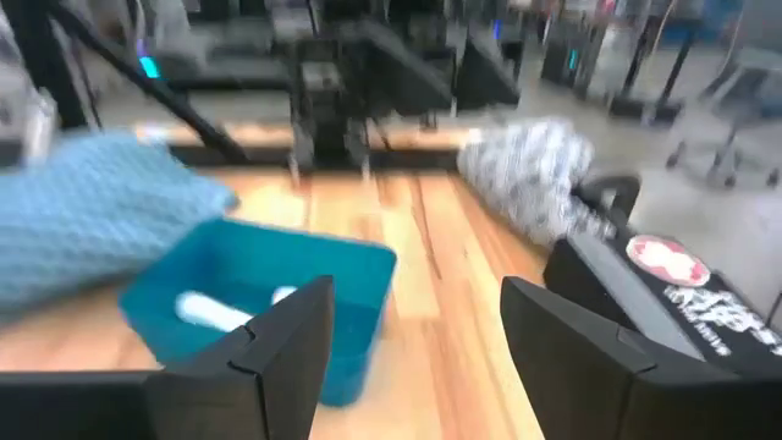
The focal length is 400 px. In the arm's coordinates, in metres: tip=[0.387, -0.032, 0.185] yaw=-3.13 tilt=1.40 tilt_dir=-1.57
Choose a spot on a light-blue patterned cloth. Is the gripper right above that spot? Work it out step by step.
Light-blue patterned cloth: at (102, 207)
Going straight down, the gripper lands: below the picture
Error right in the picture ≈ -0.261 m
Error up in the picture ≈ 0.225 m
Picture right, in the arm's axes = (cos(yaw), sin(yaw)) = (cos(-3.13), sin(-3.13)) = (-1.000, -0.012)
Picture up, in the arm's axes = (-sin(yaw), cos(yaw)) = (0.012, -1.000)
Move = error right * picture right + error up * picture up = -0.261 * (-1.000, -0.012) + 0.225 * (0.012, -1.000) = (0.264, -0.222) m
Goal = tip + move = (0.387, -0.032) + (0.264, -0.222) = (0.651, -0.254) m
Length of the move = sqrt(0.264^2 + (-0.222)^2) = 0.345 m
Lined up (within 0.02 m)? 0.345 >= 0.02, so no
